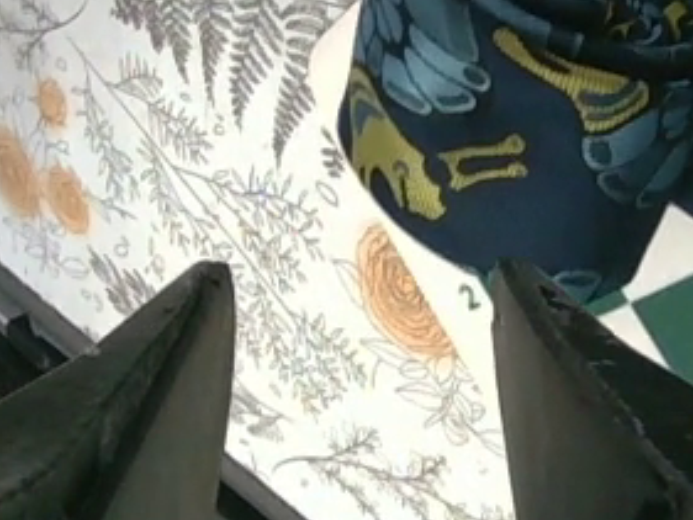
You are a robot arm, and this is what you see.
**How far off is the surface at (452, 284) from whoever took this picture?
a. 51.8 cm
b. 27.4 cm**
b

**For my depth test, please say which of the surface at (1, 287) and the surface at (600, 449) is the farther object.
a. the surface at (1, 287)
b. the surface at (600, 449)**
a

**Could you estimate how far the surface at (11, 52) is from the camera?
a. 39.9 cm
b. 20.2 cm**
a

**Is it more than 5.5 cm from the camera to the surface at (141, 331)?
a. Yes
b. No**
a

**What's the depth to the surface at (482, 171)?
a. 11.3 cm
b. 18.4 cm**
b

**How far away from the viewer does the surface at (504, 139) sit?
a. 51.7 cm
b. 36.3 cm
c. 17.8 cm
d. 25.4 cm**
c

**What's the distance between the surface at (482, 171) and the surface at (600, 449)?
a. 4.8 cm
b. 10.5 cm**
b

